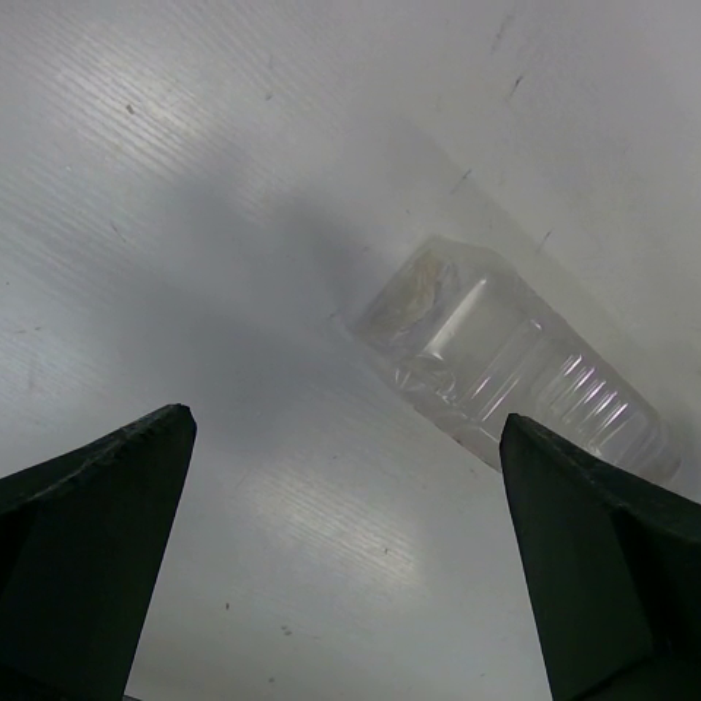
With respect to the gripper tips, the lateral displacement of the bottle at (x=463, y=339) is 4.8 centimeters to the right.
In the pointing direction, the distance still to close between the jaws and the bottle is 8.8 centimeters.
